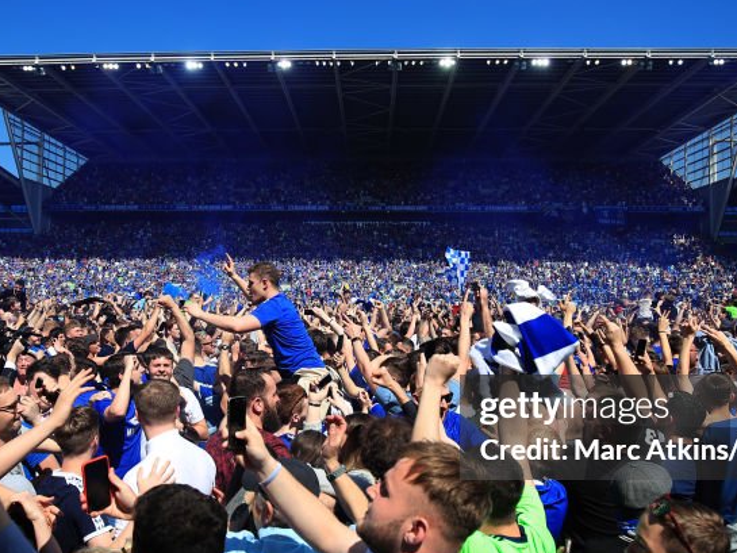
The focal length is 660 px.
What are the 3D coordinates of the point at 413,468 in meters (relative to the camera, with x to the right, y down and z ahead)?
(0.13, 0.57, 1.98)

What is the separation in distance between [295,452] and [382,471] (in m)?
0.83

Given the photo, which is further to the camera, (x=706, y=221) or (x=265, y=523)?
(x=706, y=221)

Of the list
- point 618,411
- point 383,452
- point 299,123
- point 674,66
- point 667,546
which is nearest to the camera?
point 667,546

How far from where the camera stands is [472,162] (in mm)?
39066

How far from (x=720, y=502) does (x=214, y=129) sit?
33003mm

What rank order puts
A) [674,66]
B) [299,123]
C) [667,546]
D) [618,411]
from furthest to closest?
[299,123] → [674,66] → [618,411] → [667,546]

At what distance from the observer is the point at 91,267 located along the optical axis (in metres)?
33.6

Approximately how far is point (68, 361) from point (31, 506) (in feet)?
8.47

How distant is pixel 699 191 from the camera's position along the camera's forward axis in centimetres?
3749

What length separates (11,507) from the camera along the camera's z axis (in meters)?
2.50

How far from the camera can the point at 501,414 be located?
317cm

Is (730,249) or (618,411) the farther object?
(730,249)

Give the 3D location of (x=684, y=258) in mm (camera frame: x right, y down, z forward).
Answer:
(16119, -918, 35122)

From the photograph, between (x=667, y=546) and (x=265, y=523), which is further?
(x=265, y=523)

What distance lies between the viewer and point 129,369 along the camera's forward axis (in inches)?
137

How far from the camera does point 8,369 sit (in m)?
5.28

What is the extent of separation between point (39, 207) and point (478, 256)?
2407 centimetres

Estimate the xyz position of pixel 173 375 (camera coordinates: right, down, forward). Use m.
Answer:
(-1.77, 0.89, 5.88)

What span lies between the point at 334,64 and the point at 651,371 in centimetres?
2309

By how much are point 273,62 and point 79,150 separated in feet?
56.5

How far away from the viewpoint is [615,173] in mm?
38616

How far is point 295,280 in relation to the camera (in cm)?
3195
